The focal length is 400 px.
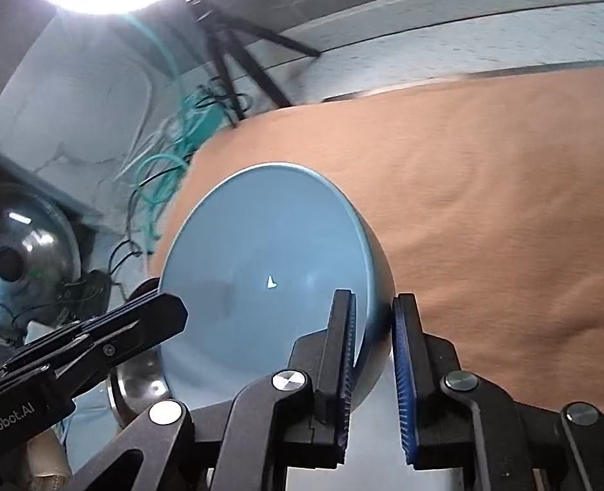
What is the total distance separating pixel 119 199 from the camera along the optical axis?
0.66 meters

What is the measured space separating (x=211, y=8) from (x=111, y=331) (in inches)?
14.46

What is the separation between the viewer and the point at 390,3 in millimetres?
390

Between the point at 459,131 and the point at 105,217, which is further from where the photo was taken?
the point at 105,217

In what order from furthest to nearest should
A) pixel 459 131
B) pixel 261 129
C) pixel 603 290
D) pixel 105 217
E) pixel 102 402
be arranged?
1. pixel 105 217
2. pixel 102 402
3. pixel 261 129
4. pixel 459 131
5. pixel 603 290

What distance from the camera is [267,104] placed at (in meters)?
0.53

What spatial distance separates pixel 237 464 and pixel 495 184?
0.828 ft

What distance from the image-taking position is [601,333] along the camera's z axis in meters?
0.18

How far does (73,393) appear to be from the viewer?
0.398 feet

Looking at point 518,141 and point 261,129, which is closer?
point 518,141

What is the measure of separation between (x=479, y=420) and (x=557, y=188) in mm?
217

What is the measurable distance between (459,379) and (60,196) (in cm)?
72.0

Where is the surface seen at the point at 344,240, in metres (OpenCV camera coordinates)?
(0.015, -0.002, 0.140)

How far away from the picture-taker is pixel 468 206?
25.8cm

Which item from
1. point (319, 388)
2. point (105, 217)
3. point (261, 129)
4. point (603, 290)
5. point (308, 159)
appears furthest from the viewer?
point (105, 217)

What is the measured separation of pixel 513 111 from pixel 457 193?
3.20 inches

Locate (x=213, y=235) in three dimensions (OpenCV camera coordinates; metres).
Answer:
(-0.039, -0.004, 0.174)

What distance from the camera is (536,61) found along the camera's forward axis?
0.30 m

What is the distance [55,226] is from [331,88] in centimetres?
60.0

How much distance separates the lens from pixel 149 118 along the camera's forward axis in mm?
688

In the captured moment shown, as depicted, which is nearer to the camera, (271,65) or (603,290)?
(603,290)

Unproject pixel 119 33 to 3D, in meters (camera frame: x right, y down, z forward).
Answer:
(-0.351, -0.369, 0.600)

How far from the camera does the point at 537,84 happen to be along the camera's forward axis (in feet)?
0.83
